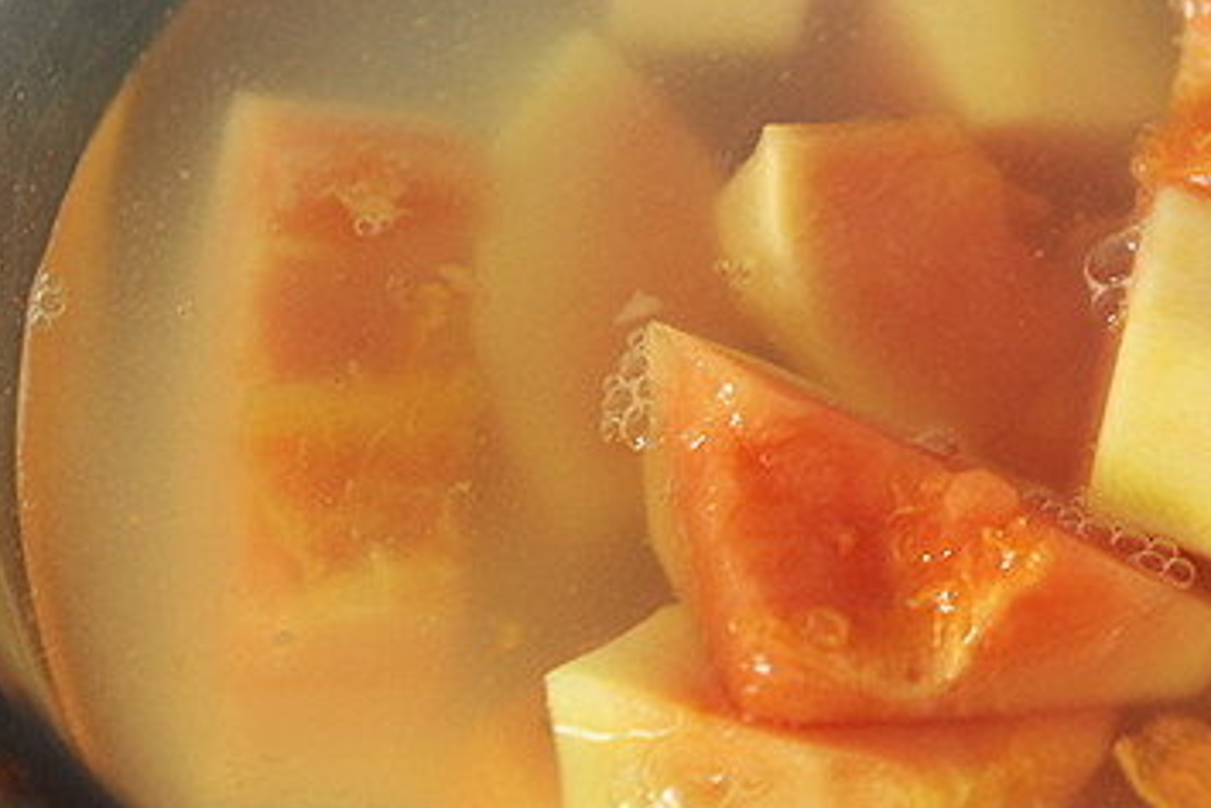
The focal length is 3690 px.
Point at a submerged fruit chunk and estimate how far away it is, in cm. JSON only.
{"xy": [887, 566], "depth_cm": 30.8}
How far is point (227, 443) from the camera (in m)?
0.33
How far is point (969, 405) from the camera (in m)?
0.33
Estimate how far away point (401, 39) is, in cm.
36.2
